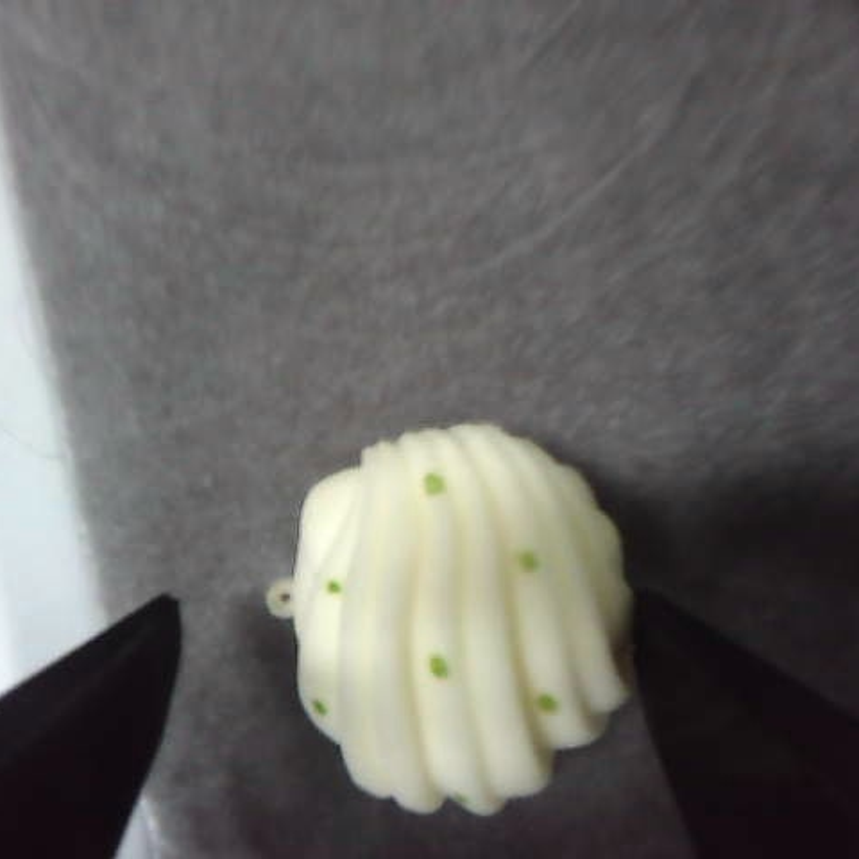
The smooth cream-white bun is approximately 51 millimeters in width.
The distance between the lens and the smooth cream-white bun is 112 millimeters.
